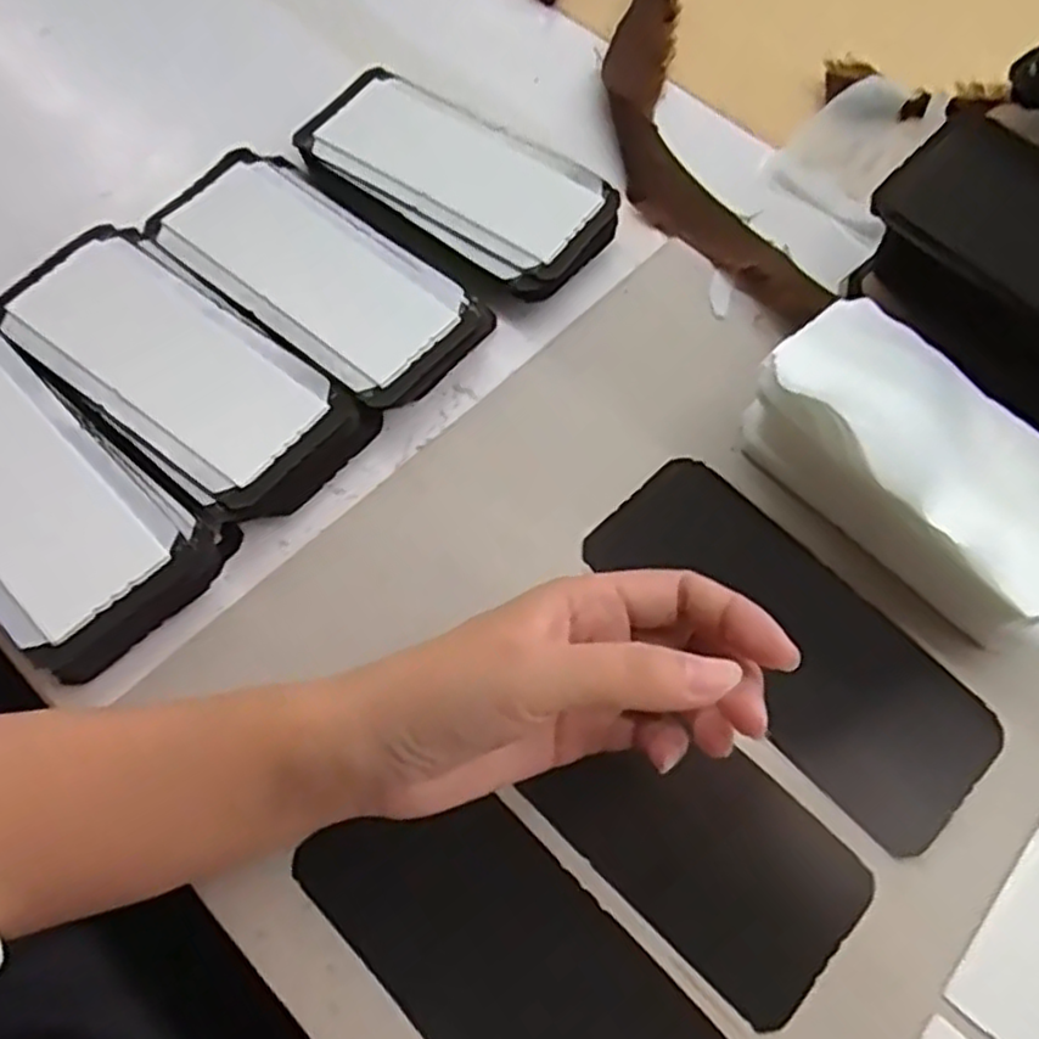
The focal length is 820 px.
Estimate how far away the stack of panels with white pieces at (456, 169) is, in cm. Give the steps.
Edge pixels: (337, 97), (592, 259)
Physical size ≈ 15.7 cm
Size in the image = √((592 − 337)² + (259 − 97)²) = 302 px
Distance = focal length × physical size ÷ size in the image = 820 × 15.7 ÷ 302 = 42.6 cm
